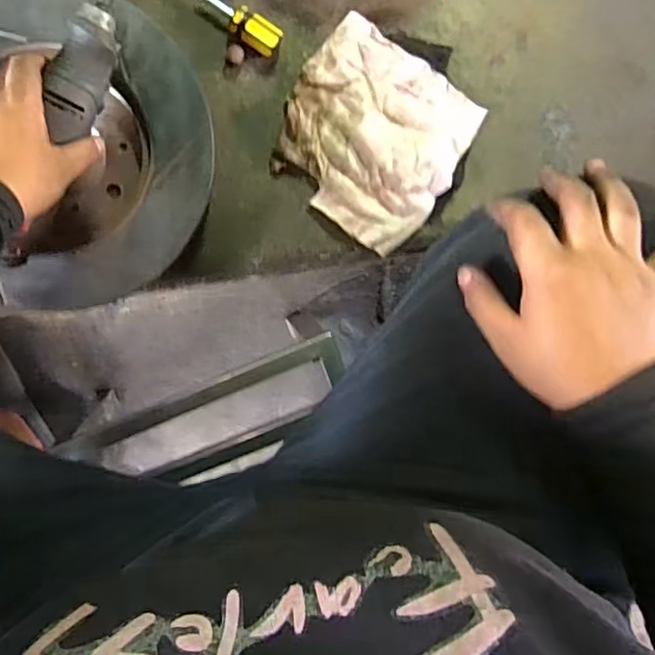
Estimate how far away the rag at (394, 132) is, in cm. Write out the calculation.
Endpoints: (298, 77), (450, 189)
True span ≈ 16.7 cm
Span in pixels = √((450 − 298)² + (189 − 77)²) = 189 px
Focal length ≈ 590 px
Depth = focal length × true span / span in pixels = 590 × 16.7 / 189 = 52.1 cm
